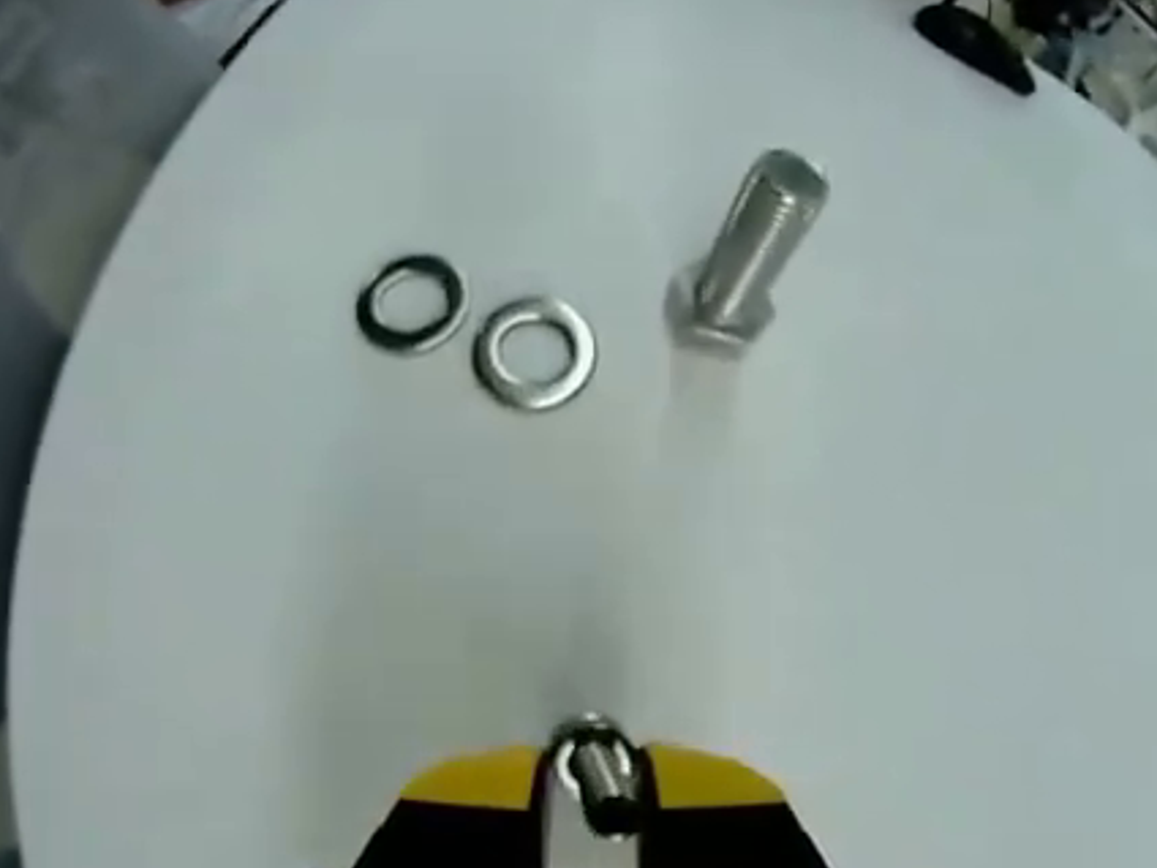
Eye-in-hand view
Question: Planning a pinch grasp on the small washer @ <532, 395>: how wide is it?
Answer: 1.4 inches.

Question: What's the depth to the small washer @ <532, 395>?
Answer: 6.2 inches.

